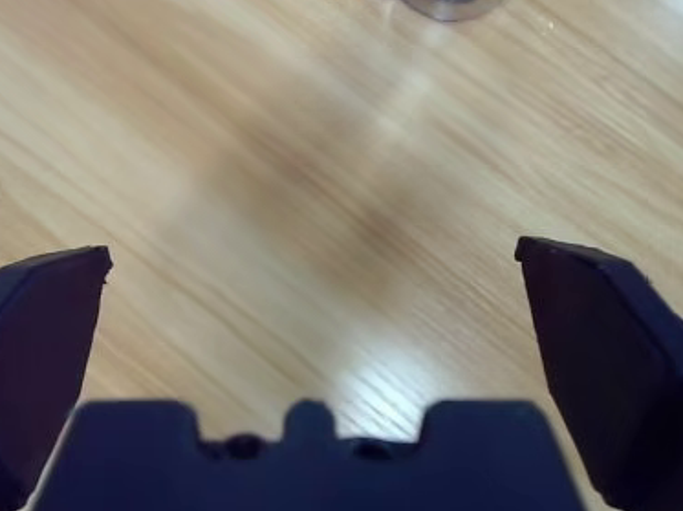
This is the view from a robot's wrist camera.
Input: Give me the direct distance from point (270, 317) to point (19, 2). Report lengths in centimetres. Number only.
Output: 21.8
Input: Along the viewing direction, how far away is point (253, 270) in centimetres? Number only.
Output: 27.8
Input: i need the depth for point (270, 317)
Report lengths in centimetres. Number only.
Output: 27.5
